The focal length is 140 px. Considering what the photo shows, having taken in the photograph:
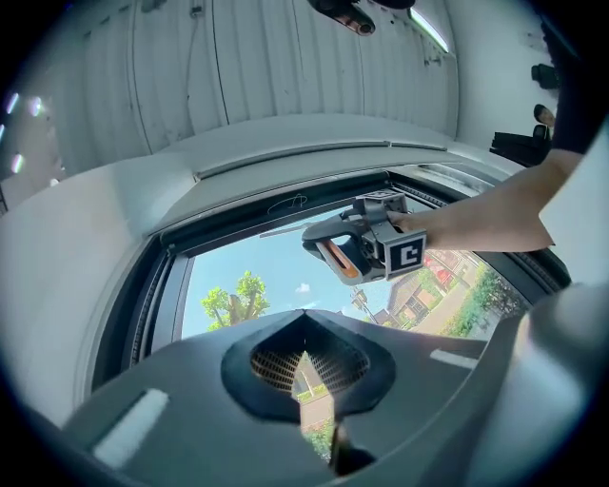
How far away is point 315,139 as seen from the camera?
977 mm

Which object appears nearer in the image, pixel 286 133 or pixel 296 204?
pixel 296 204

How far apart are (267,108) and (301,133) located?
381 mm

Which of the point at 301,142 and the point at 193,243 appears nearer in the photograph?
the point at 193,243

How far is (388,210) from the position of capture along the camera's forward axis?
0.20 metres

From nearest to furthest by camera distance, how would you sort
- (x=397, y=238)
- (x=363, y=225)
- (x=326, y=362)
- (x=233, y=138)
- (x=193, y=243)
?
(x=326, y=362)
(x=397, y=238)
(x=363, y=225)
(x=193, y=243)
(x=233, y=138)

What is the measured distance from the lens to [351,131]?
3.395 feet

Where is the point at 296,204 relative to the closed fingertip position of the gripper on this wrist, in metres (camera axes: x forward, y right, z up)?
(0.266, -0.026, 0.152)

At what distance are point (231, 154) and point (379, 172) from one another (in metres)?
0.90

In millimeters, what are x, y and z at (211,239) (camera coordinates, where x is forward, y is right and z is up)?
(324, -229, 4)

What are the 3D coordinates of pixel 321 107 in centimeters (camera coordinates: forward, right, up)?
(102.4, 16.3, 121.2)

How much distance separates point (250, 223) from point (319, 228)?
0.20 m

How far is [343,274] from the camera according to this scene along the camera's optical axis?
0.625ft

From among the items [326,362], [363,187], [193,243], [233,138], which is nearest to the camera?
[326,362]

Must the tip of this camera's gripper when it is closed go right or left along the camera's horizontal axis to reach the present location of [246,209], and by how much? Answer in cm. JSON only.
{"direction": "left", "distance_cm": 15.2}

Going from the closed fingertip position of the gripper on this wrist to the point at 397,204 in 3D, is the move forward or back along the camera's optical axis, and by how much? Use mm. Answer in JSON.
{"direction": "forward", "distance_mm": 94}

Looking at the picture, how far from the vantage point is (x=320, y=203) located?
0.39m

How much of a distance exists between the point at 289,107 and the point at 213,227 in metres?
1.25

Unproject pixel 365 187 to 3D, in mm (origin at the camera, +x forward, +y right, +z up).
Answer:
(447, 211, 179)

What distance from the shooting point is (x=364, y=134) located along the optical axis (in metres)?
1.08

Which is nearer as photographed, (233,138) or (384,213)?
(384,213)

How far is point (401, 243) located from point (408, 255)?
0.070ft

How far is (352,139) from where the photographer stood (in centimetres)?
106.9

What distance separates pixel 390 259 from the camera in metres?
0.15

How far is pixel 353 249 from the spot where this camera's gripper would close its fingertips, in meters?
0.14

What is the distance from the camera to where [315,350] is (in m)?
0.09

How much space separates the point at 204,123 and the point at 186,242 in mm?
1135
